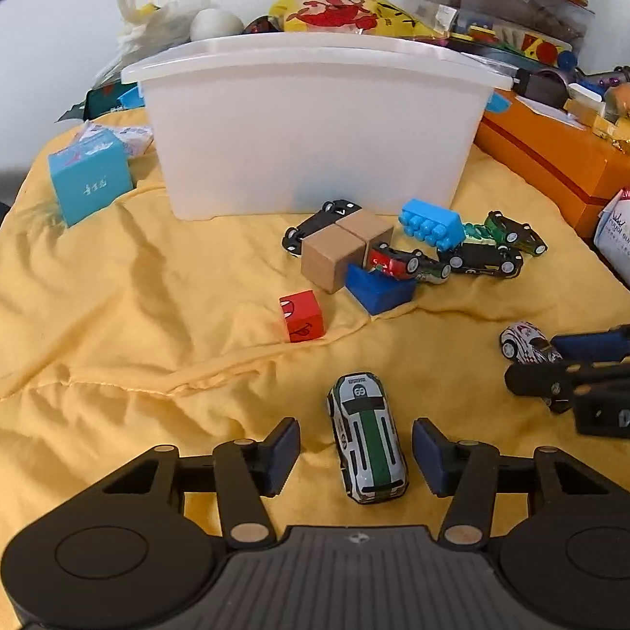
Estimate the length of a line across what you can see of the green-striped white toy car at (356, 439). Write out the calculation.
Actual size ≈ 2.7 cm
Endpoints: (335, 444), (396, 431)
Size in pixels = sqrt((396 - 335)^2 + (444 - 431)^2) = 62 px
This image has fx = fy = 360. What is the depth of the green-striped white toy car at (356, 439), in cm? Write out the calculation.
Depth = focal length * actual size / size in pixels = 360 * 2.7 / 62 = 15.7 cm
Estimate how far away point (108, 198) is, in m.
0.27
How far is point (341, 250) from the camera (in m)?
0.21
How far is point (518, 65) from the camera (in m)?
0.42
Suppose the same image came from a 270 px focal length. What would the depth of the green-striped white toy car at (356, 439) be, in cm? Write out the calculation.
Depth = focal length * actual size / size in pixels = 270 * 2.7 / 62 = 11.8 cm
